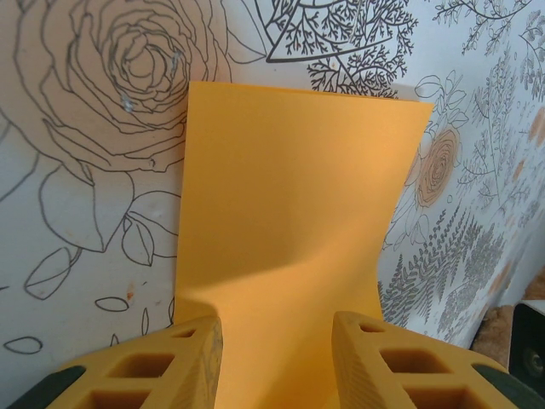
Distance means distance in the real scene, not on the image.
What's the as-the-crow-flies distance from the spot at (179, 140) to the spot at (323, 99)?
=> 4.0 cm
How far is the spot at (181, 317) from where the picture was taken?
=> 8.4 cm
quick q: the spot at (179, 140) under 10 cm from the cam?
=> yes
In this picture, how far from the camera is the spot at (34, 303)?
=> 5.9 cm
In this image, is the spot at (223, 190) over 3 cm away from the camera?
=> yes
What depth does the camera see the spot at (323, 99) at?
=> 8.6 cm
